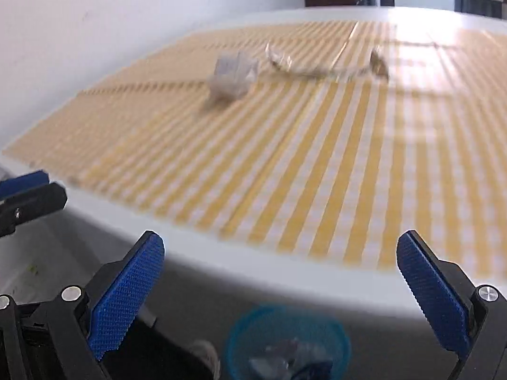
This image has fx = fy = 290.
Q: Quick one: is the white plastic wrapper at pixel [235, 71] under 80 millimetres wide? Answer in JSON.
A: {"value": true}
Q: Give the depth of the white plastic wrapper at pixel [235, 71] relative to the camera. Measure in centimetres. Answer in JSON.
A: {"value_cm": 35.9}
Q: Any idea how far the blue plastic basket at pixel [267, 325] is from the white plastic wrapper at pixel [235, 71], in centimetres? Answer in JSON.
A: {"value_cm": 60.2}
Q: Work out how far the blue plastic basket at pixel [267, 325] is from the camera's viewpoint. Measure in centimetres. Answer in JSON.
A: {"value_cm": 63.5}
